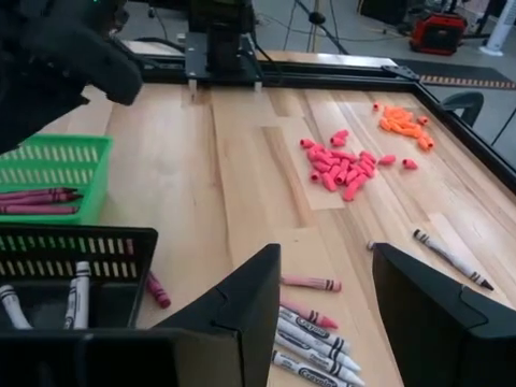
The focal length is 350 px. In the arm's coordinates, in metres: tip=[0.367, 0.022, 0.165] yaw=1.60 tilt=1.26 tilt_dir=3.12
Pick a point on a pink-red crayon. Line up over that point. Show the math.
Pink-red crayon: at (319, 284)
Where the gripper would land: below the image
Offset right in the image: about 0.032 m
Offset up in the image: about 0.119 m
Image right, in the arm's axes = (cos(yaw), sin(yaw)) = (cos(1.60), sin(1.60)) = (-0.029, 1.000)
Image up, in the arm's axes = (-sin(yaw), cos(yaw)) = (-1.000, -0.029)
Move = offset right * image right + offset up * image up = 0.032 * (-0.029, 1.000) + 0.119 * (-1.000, -0.029) = (-0.120, 0.029) m
New position = tip + move = (0.367, 0.022) + (-0.120, 0.029) = (0.247, 0.051) m
Length of the move = sqrt((-0.120)^2 + 0.029^2) = 0.123 m
Already lined up (within 0.02 m)? 0.123 >= 0.02, so no
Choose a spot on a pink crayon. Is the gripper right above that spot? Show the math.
Pink crayon: at (157, 291)
Where the gripper would land: below the image
Offset right in the image: about -0.100 m
Offset up in the image: about 0.094 m
Image right, in the arm's axes = (cos(yaw), sin(yaw)) = (cos(1.60), sin(1.60)) = (-0.029, 1.000)
Image up, in the arm's axes = (-sin(yaw), cos(yaw)) = (-1.000, -0.029)
Move = offset right * image right + offset up * image up = -0.100 * (-0.029, 1.000) + 0.094 * (-1.000, -0.029) = (-0.091, -0.103) m
New position = tip + move = (0.367, 0.022) + (-0.091, -0.103) = (0.276, -0.081) m
Length of the move = sqrt((-0.091)^2 + (-0.103)^2) = 0.137 m
Lined up (within 0.02 m)? 0.137 >= 0.02, so no
